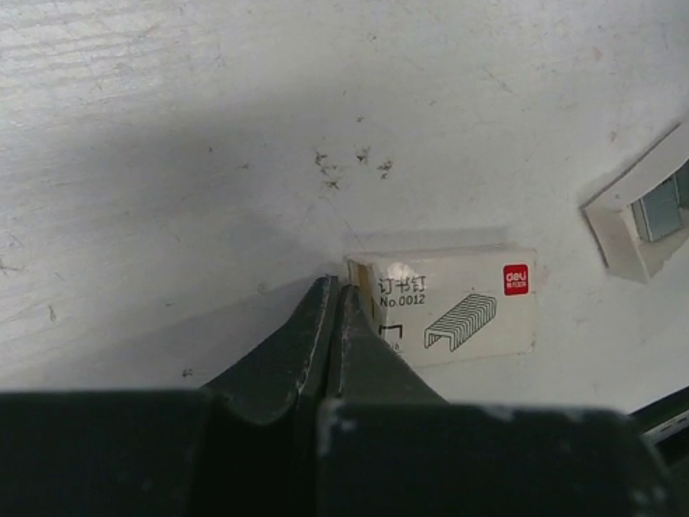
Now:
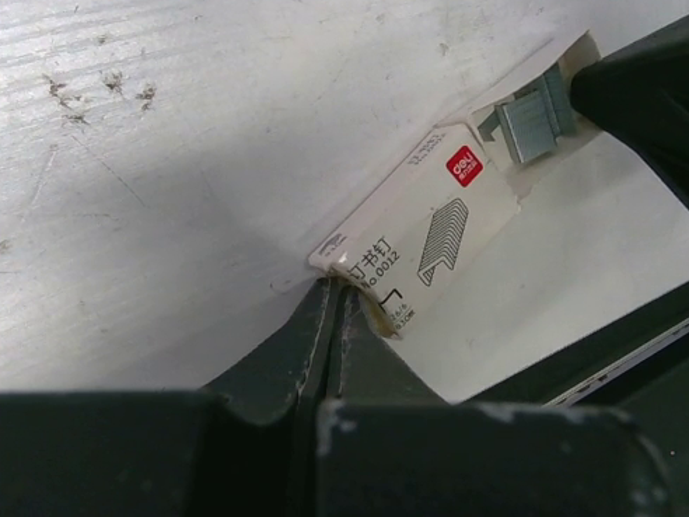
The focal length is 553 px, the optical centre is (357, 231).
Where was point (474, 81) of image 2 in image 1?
[632, 164]
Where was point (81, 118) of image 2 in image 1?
[336, 184]
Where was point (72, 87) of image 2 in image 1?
[332, 158]
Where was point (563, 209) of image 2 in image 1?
[685, 276]
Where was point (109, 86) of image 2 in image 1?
[360, 158]
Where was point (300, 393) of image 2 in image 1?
on the gripper
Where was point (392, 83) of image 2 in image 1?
[570, 163]
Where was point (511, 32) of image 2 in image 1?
[667, 123]
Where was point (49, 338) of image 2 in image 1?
hidden
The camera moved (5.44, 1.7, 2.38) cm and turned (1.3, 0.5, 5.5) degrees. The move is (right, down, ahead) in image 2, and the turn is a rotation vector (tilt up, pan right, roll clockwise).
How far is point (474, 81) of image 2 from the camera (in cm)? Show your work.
Match in image 1: (632, 164)
Lens distortion: small
Corrected for the turn = (632, 164) rotated by (-1.3, -0.5, -5.5) degrees = (618, 151)
Parallax in x = 618 - 474 = 144 px
Pixels from centre = 618 - 357 = 261 px
Depth = (focal length × move right - pixels from centre × move ahead) / parallax = (553 × 5.44 - 261 × 2.38) / 144 = (3008.32 - 621.18) / 144 = 2387.14 / 144 = 16.6 cm
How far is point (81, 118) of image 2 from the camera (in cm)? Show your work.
Match in image 1: (336, 184)
Lens distortion: small
Corrected for the turn = (336, 184) rotated by (-1.3, -0.5, -5.5) degrees = (327, 199)
Parallax in x = 327 - 81 = 246 px
Pixels from centre = 327 - 357 = -30 px
Depth = (focal length × move right - pixels from centre × move ahead) / parallax = (553 × 5.44 - (-30) × 2.38) / 246 = (3008.32 - (-71.4)) / 246 = 3079.72 / 246 = 12.5 cm
